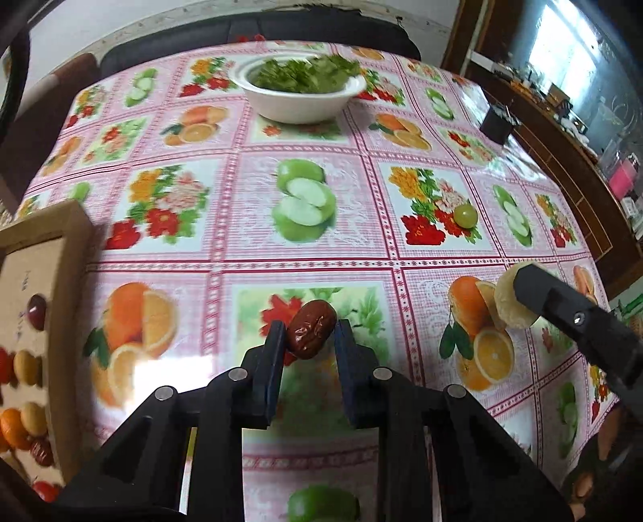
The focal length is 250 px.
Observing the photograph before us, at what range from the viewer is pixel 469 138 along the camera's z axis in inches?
11.39

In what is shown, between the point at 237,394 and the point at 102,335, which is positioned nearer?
the point at 237,394

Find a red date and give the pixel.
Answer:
(311, 335)

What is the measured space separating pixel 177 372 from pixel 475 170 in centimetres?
35.0

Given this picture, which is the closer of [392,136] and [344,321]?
[344,321]

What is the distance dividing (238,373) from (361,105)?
33.5cm

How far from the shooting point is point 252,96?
20.0 cm

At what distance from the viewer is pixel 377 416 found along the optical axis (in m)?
0.065

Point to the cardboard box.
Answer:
[74, 257]

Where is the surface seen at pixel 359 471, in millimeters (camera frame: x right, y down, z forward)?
(28, 115, 99)

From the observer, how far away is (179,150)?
208 mm

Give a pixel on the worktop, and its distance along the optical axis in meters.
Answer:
(240, 249), 0.162 meters

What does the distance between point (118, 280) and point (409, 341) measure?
0.668ft

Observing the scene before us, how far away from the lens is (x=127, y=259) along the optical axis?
5.87 inches

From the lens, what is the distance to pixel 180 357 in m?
0.123

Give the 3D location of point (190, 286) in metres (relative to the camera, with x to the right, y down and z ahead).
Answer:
(-0.076, 0.015, 0.145)

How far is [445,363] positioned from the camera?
0.133 m

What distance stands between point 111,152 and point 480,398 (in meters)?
0.431

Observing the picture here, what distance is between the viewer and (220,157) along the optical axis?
204mm

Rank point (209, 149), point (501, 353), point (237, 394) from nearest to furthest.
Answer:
point (237, 394), point (501, 353), point (209, 149)
